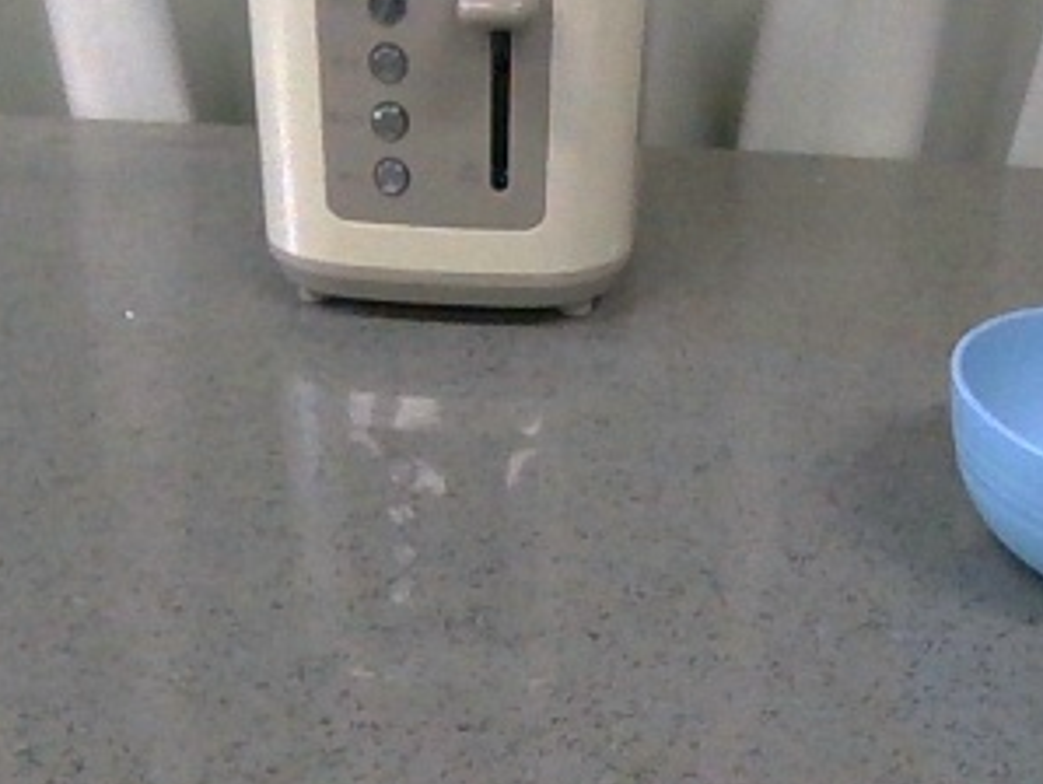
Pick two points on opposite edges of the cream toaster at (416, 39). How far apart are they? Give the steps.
Actual span ≈ 14.0 cm
Edge pixels: (254, 31), (642, 51)
Apparent span = √((642 − 254)² + (51 − 31)²) = 389 px
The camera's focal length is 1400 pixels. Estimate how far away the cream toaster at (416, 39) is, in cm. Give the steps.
Distance from the camera = focal length × actual span / apparent span = 1400 × 14.0 / 389 = 50.4 cm
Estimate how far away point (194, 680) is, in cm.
35.7
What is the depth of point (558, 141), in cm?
51.0
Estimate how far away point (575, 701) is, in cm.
35.6
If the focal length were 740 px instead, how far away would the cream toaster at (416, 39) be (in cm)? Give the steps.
Distance from the camera = focal length × actual span / apparent span = 740 × 14.0 / 389 = 26.6 cm
